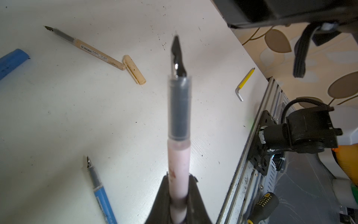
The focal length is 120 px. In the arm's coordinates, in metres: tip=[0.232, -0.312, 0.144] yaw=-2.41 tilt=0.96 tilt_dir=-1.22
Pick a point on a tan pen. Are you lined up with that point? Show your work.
Tan pen: at (97, 52)
Spot straight below the gripper: (139, 176)
Offset right in the picture ≈ -0.096 m
Offset up in the picture ≈ 0.183 m
Picture right, in the arm's axes = (cos(yaw), sin(yaw)) = (cos(-2.41), sin(-2.41)) = (-0.744, -0.668)
Picture up, in the arm's axes = (-sin(yaw), cos(yaw)) = (0.668, -0.744)
Move = offset right × picture right + offset up × picture up = -0.096 × (-0.744, -0.668) + 0.183 × (0.668, -0.744) = (0.194, -0.072) m
Target = tip + move = (0.232, -0.312) + (0.194, -0.072) = (0.426, -0.384) m
Length of the move = √(0.194² + (-0.072)²) = 0.207 m
Lined up (within 0.02 m)? 0.207 ≥ 0.02, so no
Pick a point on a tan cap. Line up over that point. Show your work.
Tan cap: at (134, 69)
Spot straight below the gripper: (139, 176)
Offset right in the picture ≈ -0.033 m
Offset up in the picture ≈ 0.172 m
Picture right, in the arm's axes = (cos(yaw), sin(yaw)) = (cos(-2.41), sin(-2.41)) = (-0.744, -0.668)
Picture up, in the arm's axes = (-sin(yaw), cos(yaw)) = (0.668, -0.744)
Move = offset right × picture right + offset up × picture up = -0.033 × (-0.744, -0.668) + 0.172 × (0.668, -0.744) = (0.139, -0.106) m
Target = tip + move = (0.232, -0.312) + (0.139, -0.106) = (0.371, -0.418) m
Length of the move = √(0.139² + (-0.106)²) = 0.175 m
Lined up to begin with (within 0.02 m)? 0.175 ≥ 0.02, so no
